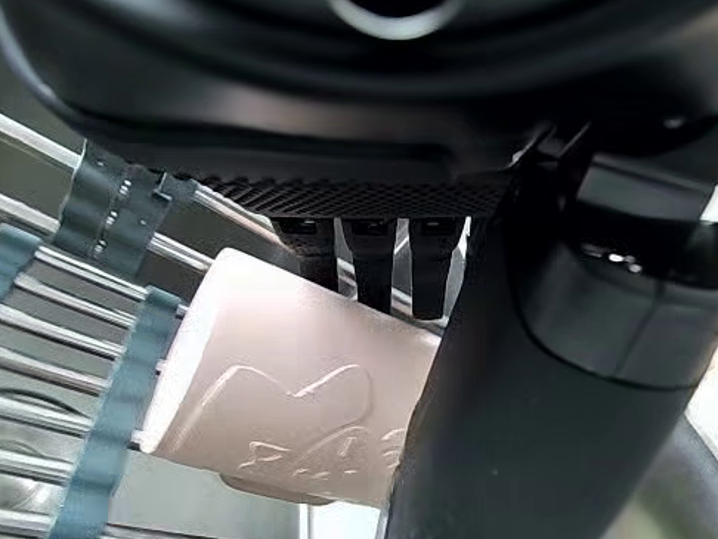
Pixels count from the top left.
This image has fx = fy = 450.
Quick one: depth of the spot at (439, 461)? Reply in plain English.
From the viewpoint of this photo, the spot at (439, 461) is 80 mm away.
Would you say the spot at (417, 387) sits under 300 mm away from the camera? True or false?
true
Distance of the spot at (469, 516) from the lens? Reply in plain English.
Relative to the camera, the spot at (469, 516) sits at a depth of 78 mm.
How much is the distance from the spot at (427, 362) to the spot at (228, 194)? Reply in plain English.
From the spot at (427, 362) to the spot at (228, 194) it is 67 mm.
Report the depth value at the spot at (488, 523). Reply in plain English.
The image puts the spot at (488, 523) at a depth of 76 mm.
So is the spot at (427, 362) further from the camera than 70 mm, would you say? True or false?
true
